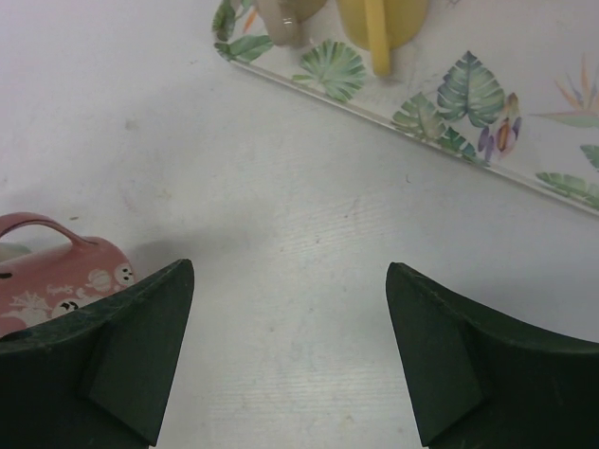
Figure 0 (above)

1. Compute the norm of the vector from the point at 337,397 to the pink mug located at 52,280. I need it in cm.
~26.2 cm
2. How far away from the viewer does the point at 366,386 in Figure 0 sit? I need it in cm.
33.6 cm or so.
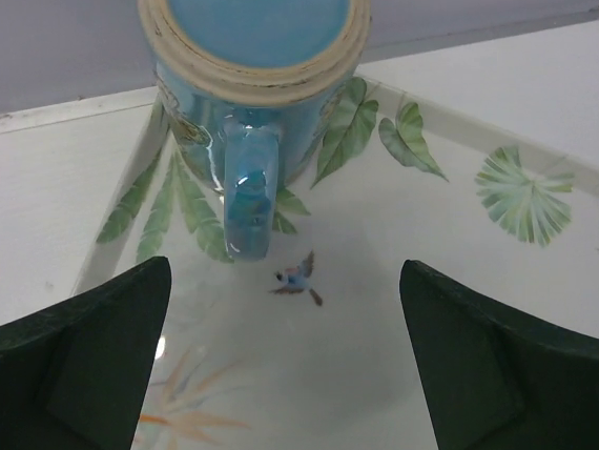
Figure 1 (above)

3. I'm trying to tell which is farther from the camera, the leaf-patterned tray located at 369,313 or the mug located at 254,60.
The leaf-patterned tray, I'd say.
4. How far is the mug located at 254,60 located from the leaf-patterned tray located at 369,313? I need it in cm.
Estimated: 15.8 cm.
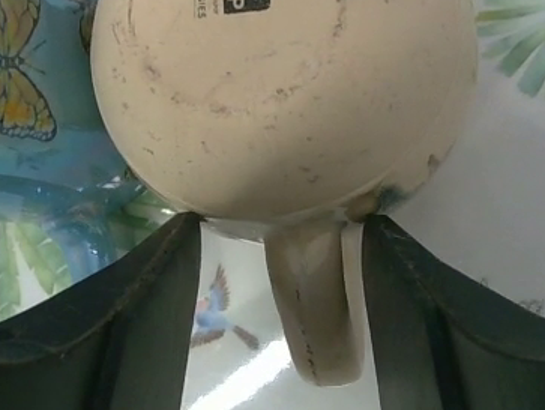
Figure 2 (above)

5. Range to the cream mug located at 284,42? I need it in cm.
Somewhere near 11.2 cm.
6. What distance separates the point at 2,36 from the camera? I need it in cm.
I'd say 13.0 cm.
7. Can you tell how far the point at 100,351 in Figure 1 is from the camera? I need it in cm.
It's 9.4 cm away.
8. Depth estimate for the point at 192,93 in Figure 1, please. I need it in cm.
I'd estimate 13.5 cm.
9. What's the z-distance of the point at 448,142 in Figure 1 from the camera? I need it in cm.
I'd say 26.8 cm.
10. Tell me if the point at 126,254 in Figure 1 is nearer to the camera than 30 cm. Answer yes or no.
yes
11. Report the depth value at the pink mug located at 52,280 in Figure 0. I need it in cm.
About 29.3 cm from the camera.
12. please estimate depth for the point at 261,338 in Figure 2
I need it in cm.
About 20.7 cm from the camera.
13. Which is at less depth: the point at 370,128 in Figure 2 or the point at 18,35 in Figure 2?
The point at 370,128 in Figure 2 is nearer.
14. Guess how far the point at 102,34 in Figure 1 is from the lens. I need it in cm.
19.6 cm.
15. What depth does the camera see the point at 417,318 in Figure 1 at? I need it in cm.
Looks like 13.0 cm.
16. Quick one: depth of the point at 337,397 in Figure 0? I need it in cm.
That's 34.1 cm.
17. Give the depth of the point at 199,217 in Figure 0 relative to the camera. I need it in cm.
39.4 cm.
